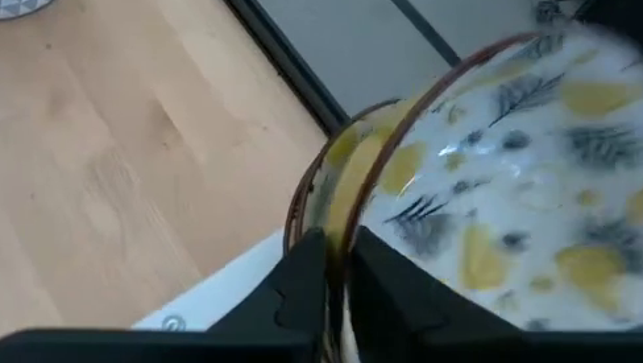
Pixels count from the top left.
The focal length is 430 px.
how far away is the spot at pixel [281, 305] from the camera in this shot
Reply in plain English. I'd say 6.6 cm.
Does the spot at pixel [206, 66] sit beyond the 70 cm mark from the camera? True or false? false
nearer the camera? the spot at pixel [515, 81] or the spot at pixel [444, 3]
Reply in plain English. The spot at pixel [515, 81] is closest.
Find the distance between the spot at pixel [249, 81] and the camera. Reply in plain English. Looks like 39.5 cm.
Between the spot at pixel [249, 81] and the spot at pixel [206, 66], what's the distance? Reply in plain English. I get 4.2 cm.
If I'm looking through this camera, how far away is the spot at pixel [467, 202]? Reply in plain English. Depth: 16.7 cm.
